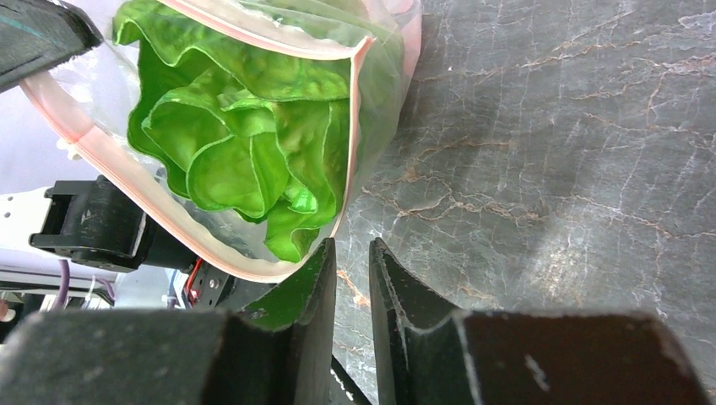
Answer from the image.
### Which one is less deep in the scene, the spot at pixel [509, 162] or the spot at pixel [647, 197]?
It looks like the spot at pixel [647, 197] is nearer.

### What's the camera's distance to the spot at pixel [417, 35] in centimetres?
About 27 centimetres from the camera.

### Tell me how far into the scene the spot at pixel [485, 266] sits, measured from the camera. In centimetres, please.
Estimated at 19 centimetres.

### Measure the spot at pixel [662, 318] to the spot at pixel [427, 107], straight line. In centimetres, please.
Close to 17 centimetres.

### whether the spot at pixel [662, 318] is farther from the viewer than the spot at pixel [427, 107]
No

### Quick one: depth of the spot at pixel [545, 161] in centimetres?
Around 19 centimetres.

